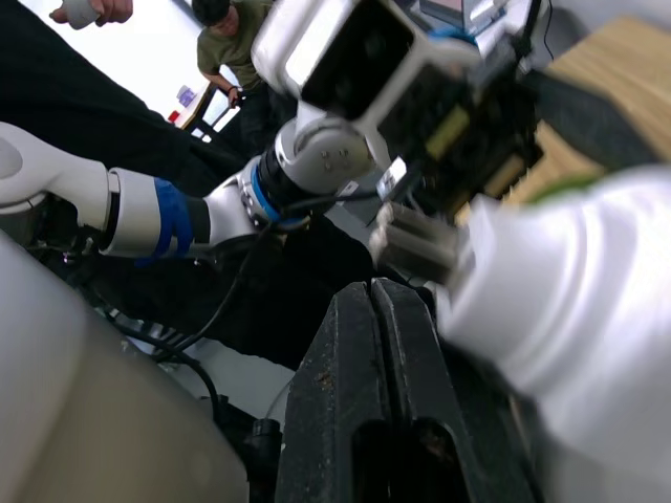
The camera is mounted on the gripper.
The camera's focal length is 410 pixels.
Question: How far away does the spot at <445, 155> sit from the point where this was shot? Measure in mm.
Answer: I'd say 156 millimeters.

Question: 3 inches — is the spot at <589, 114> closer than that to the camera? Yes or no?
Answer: no

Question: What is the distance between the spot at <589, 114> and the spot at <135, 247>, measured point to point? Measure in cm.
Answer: That's roughly 28.1 centimeters.

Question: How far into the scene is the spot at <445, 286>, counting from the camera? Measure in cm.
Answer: I'd estimate 7.2 centimeters.

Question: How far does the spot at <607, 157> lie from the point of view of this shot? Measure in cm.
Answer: 11.0 centimeters from the camera.

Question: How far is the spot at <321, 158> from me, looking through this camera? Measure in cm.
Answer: Roughly 26.2 centimeters from the viewpoint.

